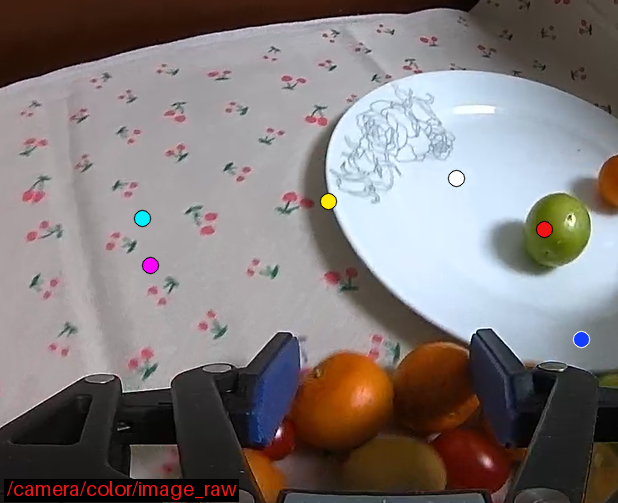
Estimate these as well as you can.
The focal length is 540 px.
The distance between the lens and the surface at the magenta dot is 0.218 m.
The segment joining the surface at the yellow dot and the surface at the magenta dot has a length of 0.086 m.
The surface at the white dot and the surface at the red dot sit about 0.060 m from each other.
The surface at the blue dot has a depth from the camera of 0.193 m.
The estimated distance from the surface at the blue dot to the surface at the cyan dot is 0.194 m.
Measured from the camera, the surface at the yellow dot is 0.248 m away.
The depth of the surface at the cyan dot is 0.234 m.
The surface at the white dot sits 0.256 m from the camera.
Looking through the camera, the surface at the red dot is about 0.209 m away.
